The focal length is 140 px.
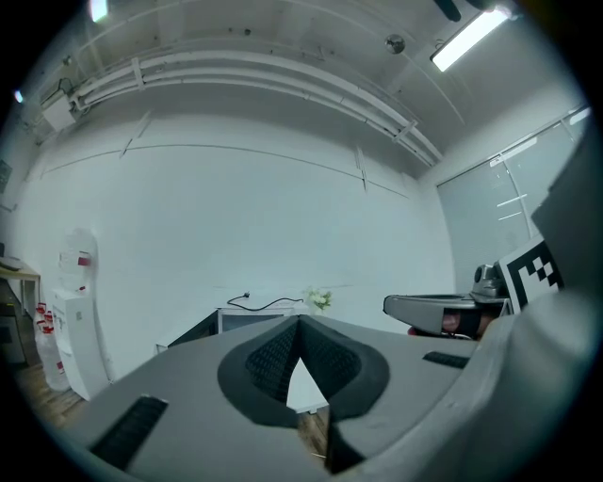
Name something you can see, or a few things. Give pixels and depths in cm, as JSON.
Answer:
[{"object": "microwave", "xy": [246, 319], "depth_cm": 62.0}]

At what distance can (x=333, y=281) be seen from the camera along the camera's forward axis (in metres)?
1.133

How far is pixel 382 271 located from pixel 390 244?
34.8cm

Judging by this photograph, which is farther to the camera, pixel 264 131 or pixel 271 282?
pixel 264 131

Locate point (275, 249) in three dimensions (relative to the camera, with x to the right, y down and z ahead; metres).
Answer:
(-0.200, 0.068, 1.052)

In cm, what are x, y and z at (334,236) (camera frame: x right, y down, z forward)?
(29.0, -3.7, 123.9)

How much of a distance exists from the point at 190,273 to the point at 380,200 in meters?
2.003

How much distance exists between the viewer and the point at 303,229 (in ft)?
3.818

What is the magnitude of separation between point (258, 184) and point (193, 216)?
0.579m

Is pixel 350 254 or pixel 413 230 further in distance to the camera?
pixel 413 230

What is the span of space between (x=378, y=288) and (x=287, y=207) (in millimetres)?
1149

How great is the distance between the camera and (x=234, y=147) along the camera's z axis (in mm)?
1149

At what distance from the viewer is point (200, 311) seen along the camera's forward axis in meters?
0.788

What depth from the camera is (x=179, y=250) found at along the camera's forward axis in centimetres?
83.7

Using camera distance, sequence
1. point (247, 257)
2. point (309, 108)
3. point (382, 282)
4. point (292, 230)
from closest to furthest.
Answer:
1. point (247, 257)
2. point (292, 230)
3. point (382, 282)
4. point (309, 108)

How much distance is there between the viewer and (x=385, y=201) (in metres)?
1.602

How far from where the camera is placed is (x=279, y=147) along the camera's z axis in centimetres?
130.1

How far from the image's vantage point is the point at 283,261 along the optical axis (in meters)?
1.049
